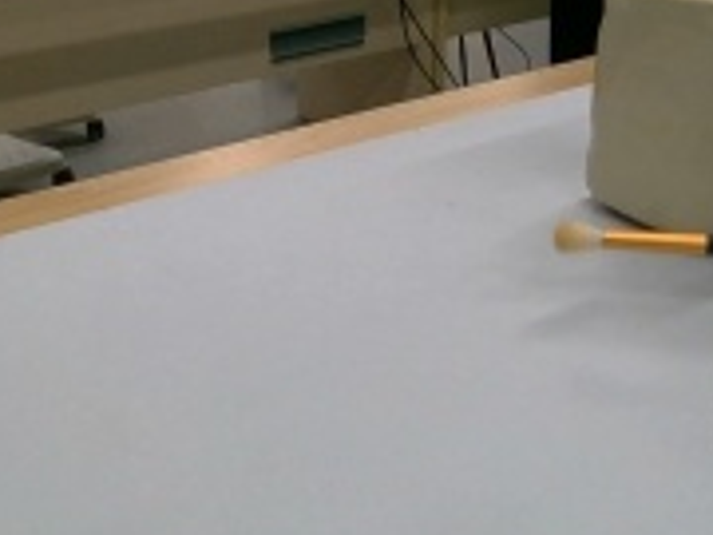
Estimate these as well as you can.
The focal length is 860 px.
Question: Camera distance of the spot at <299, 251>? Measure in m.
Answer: 0.398m.

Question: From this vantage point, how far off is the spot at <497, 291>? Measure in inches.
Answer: 14.4in.

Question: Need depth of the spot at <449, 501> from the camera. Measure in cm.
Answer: 26.0cm.

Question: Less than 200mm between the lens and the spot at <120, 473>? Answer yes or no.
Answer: No.

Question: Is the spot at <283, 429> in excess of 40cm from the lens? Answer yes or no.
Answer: No.

